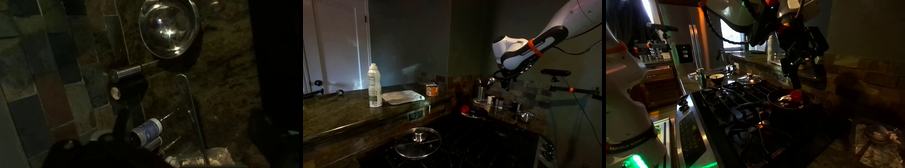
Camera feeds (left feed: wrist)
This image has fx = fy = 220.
In camera coordinates, the surface at (205, 22) has a depth of 42.0 cm.
In camera coordinates, the surface at (164, 163) has a depth of 8.8 cm.
In camera coordinates, the surface at (171, 133) has a depth of 53.7 cm.
In camera coordinates, the surface at (227, 142) has a depth of 45.3 cm.
In camera coordinates, the surface at (174, 20) has a depth of 42.8 cm.
In camera coordinates, the surface at (143, 145) has a depth of 49.9 cm.
